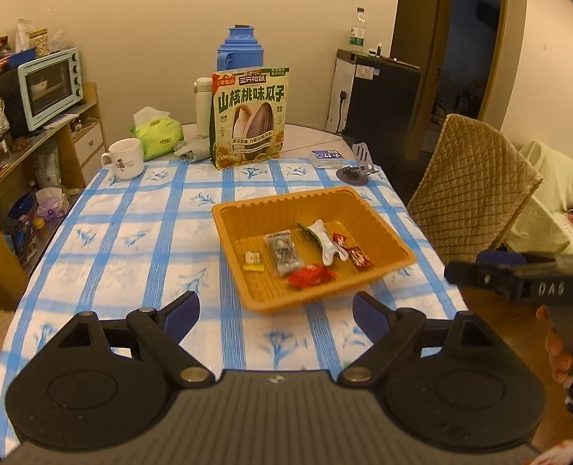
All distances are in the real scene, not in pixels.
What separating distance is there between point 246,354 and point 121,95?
55.05 inches

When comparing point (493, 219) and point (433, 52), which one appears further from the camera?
point (433, 52)

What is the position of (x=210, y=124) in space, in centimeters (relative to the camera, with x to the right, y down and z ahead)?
(-17.7, -25.3, 59.7)

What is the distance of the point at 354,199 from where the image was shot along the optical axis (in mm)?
513

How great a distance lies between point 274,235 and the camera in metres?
0.471

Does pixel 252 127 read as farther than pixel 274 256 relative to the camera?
Yes

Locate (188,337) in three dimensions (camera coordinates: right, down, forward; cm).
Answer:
(-12.8, 14.0, 33.2)

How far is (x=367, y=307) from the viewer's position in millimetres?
118

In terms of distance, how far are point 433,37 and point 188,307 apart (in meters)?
2.982

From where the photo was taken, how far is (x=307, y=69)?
115.9 cm

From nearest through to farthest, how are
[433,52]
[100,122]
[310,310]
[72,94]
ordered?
[310,310] → [72,94] → [100,122] → [433,52]

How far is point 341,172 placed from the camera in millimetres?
710

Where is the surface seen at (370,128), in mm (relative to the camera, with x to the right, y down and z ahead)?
(351, -430, 1059)

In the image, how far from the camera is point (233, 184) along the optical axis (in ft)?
2.019

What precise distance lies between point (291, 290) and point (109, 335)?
13.57 inches

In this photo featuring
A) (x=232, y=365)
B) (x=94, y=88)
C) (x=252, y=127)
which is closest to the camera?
(x=232, y=365)

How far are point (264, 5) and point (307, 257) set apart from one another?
115.6 centimetres

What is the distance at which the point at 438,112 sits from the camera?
2740mm

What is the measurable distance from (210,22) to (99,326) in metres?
1.347

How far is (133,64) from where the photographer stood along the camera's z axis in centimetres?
101.0

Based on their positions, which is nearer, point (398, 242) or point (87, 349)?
point (87, 349)

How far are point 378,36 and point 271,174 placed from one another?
3.329 feet

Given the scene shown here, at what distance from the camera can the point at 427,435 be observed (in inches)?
1.48
